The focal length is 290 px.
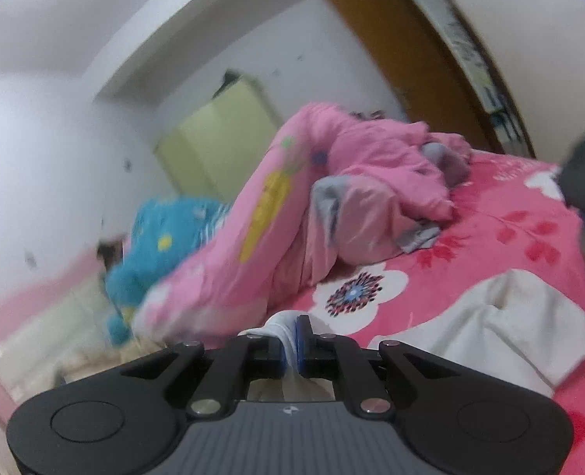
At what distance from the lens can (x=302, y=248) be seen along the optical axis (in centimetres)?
71.8

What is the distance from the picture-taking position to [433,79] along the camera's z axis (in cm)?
184.7

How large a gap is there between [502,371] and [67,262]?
171.9 centimetres

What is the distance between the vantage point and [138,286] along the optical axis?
0.881 meters

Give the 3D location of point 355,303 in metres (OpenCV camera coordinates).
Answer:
(0.121, 0.125, 0.539)

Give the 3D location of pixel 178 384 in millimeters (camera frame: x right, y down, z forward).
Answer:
(-29, 37, 64)

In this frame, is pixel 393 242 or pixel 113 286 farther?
pixel 113 286

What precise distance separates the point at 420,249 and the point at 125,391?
0.604m

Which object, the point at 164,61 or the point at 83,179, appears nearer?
the point at 83,179

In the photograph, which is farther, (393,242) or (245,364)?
(393,242)

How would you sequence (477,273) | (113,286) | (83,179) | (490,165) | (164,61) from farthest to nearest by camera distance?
1. (164,61)
2. (83,179)
3. (113,286)
4. (490,165)
5. (477,273)

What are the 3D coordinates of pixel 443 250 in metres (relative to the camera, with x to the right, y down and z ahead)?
(0.295, 0.022, 0.517)

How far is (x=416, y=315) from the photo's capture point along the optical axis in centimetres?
40.3

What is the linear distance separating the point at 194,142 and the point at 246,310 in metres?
1.943

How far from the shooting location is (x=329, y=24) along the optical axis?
2033mm

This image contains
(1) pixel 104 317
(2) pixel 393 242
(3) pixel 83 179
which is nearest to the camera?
(2) pixel 393 242

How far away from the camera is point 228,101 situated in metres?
2.093

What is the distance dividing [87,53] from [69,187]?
1.261m

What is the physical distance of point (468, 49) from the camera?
1806mm

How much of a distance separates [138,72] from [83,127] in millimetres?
1050

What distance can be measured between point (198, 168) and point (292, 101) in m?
0.986

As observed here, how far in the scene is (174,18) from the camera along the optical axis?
1.569 metres

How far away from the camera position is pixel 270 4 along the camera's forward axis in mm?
2036
